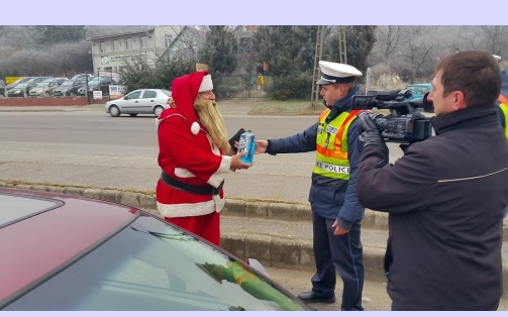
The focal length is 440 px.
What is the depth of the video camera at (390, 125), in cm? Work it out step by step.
Endpoints: (351, 108), (428, 108)
Actual size ≈ 34.8 cm
Size in the image = 428 - 351 = 77 px
Depth = focal length × actual size / size in the image = 440 × 34.8 / 77 = 198.9 cm
